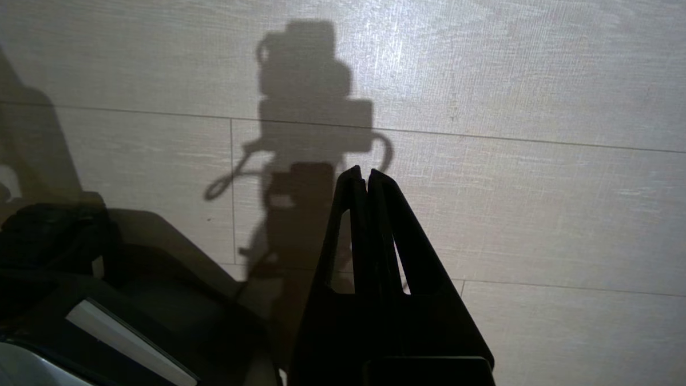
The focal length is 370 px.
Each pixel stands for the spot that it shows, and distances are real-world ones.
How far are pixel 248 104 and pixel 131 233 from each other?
0.788 ft

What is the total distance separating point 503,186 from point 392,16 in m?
0.24

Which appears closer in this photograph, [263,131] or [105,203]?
[263,131]

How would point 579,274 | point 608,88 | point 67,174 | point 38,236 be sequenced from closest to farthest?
1. point 38,236
2. point 608,88
3. point 67,174
4. point 579,274

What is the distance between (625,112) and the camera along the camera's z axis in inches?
16.64

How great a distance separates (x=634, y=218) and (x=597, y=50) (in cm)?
22.3

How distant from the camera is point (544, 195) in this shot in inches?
18.05

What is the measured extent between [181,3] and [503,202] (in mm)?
434

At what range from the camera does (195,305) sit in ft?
1.53

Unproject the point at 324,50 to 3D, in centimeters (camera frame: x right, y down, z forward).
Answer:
(-2.1, -15.5, 40.1)

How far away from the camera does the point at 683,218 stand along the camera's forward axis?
0.47m

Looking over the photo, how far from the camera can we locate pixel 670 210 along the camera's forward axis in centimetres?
46.9

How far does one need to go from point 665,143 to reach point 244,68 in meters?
0.50

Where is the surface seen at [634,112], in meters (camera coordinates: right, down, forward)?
(0.332, -0.092, 0.423)

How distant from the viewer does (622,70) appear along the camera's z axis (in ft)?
1.33

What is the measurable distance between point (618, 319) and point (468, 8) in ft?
1.57

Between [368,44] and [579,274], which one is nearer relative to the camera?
[368,44]

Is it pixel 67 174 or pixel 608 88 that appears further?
pixel 67 174

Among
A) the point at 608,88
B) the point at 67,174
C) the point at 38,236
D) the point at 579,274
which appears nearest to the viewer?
the point at 38,236

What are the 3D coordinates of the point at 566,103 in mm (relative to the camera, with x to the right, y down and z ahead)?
(253, -101, 419)

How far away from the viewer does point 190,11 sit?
38.8cm

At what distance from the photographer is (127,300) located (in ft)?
1.03

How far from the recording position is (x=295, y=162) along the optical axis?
1.466 feet
